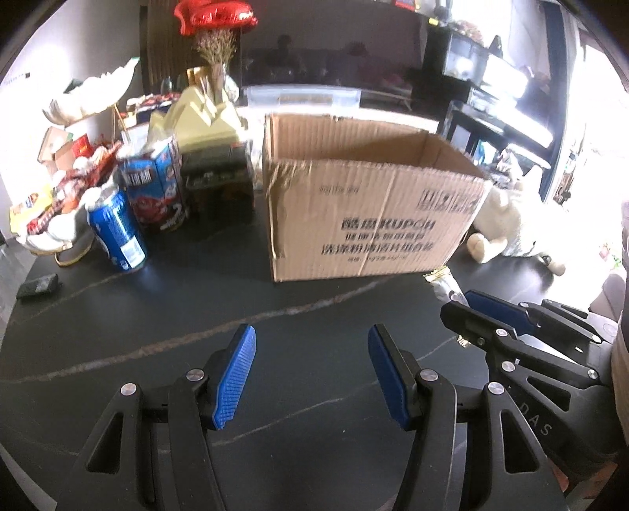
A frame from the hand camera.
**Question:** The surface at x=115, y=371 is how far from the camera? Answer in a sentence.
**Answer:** Looking through the camera, the surface at x=115, y=371 is about 0.181 m away.

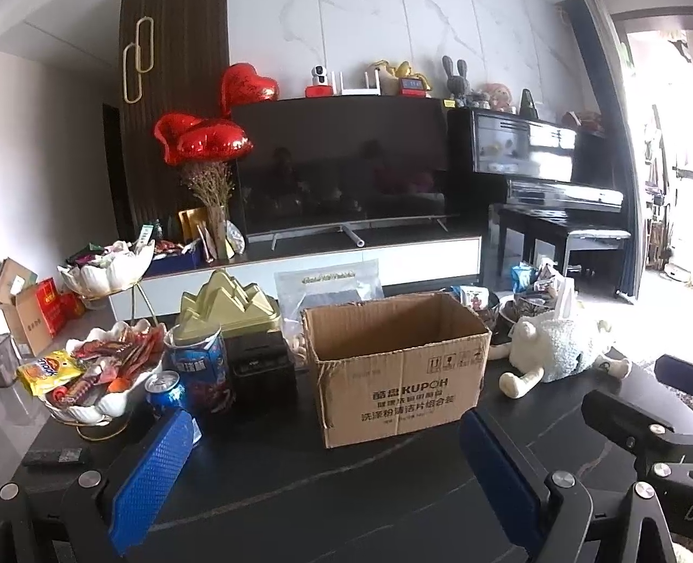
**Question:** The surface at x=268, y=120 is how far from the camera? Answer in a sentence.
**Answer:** Looking through the camera, the surface at x=268, y=120 is about 1.536 m away.

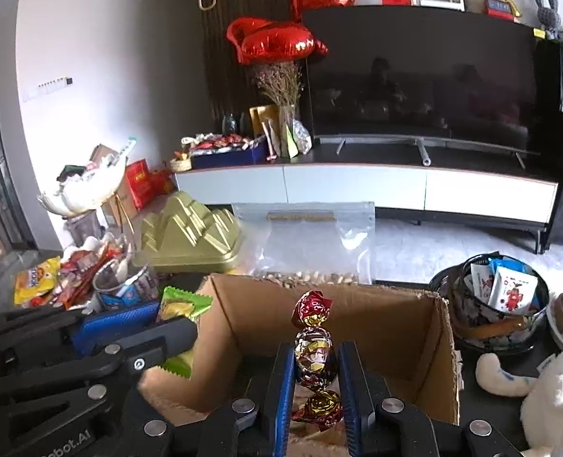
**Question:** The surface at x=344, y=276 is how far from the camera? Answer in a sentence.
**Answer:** Looking through the camera, the surface at x=344, y=276 is about 0.409 m away.

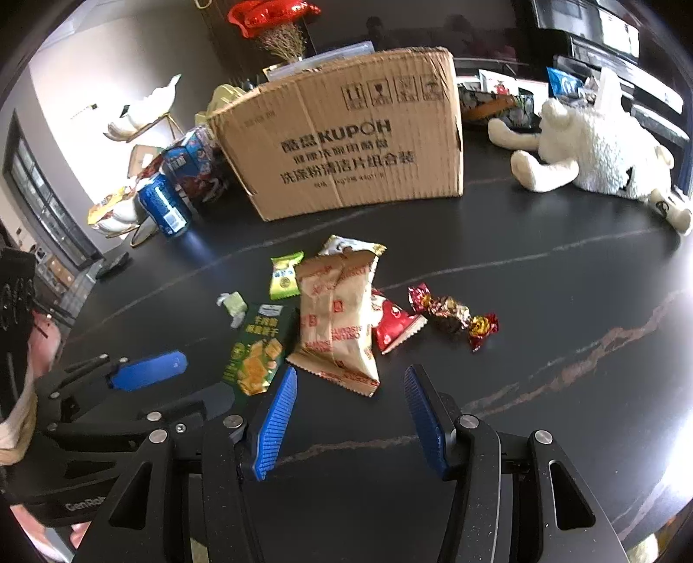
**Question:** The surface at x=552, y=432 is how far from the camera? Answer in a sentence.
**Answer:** Looking through the camera, the surface at x=552, y=432 is about 0.109 m away.

